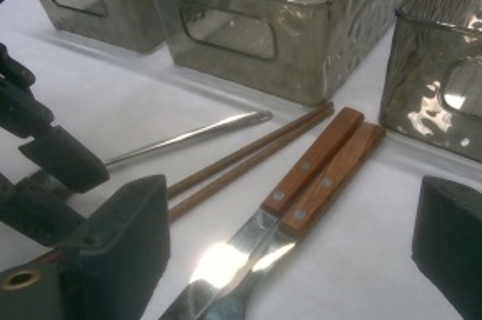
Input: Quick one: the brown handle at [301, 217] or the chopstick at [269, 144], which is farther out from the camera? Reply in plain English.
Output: The chopstick is further away.
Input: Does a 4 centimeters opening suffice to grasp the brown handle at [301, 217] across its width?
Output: Yes.
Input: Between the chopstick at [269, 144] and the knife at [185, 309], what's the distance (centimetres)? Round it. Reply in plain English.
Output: It's about 12 centimeters.
